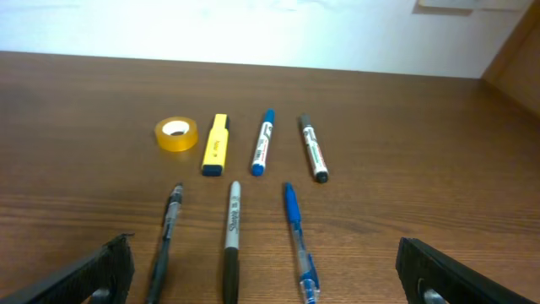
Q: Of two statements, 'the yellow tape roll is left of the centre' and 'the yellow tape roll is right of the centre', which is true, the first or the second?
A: the first
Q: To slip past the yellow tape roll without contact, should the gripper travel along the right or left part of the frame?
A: right
